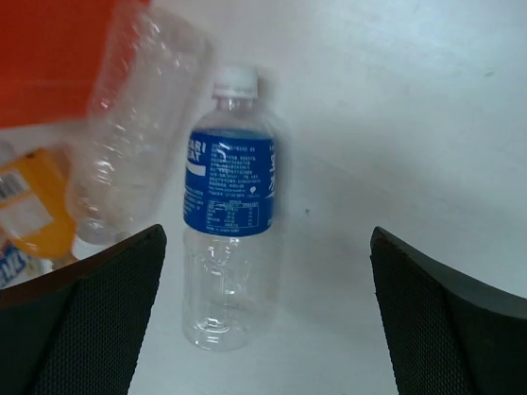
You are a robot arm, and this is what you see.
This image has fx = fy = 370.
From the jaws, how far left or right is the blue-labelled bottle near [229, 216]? About 1.2 inches left.
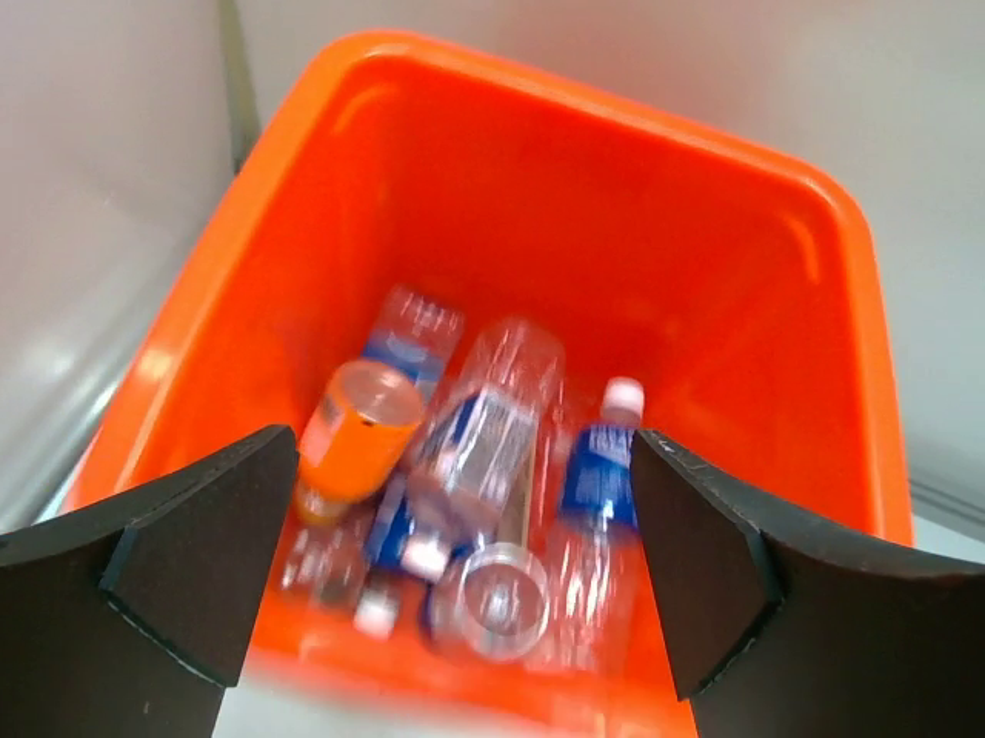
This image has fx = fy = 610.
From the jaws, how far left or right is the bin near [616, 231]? About 3.4 inches right.
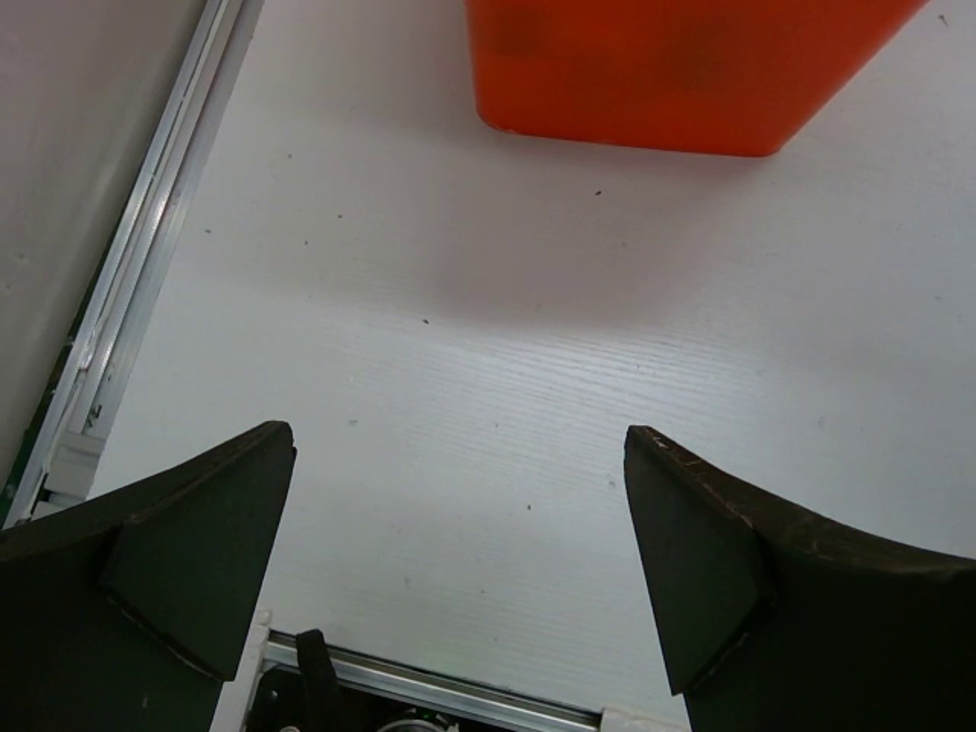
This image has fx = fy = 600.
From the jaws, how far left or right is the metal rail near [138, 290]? About 9.5 inches left.
